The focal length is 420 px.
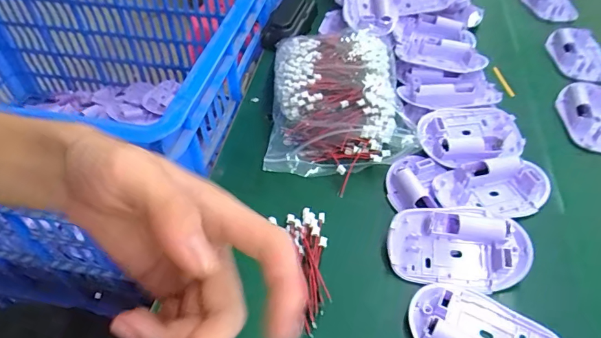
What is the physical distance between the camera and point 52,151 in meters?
0.227

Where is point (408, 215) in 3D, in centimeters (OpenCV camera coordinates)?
(8.2, 3.5, 31.8)

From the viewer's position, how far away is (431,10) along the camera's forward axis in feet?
1.581

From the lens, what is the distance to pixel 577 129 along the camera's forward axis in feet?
1.299

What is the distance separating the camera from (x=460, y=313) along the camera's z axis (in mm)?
285

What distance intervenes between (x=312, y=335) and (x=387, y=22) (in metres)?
0.343

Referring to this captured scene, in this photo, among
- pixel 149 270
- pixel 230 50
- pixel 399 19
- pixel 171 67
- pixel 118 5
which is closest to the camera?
pixel 149 270

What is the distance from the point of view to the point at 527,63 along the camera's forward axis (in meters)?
0.475

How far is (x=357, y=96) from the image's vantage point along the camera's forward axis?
0.392 m

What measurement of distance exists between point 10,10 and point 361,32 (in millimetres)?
713

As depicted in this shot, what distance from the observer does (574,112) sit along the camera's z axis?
0.406 meters

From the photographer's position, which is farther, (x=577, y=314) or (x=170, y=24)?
(x=170, y=24)

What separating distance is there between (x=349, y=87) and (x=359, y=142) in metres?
0.056

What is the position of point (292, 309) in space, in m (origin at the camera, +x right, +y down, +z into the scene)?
(-0.003, 0.056, 0.166)

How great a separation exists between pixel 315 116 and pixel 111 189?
246mm

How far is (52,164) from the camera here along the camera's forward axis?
0.748 feet

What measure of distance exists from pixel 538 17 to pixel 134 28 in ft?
2.163

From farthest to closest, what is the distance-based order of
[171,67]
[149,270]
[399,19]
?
[171,67] > [399,19] > [149,270]

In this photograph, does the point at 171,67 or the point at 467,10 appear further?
the point at 171,67

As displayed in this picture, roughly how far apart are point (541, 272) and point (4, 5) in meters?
0.993

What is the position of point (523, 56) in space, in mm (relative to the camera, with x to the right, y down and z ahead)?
(258, -130, 483)

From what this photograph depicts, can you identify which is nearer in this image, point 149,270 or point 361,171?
point 149,270

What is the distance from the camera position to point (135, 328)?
18.5 cm
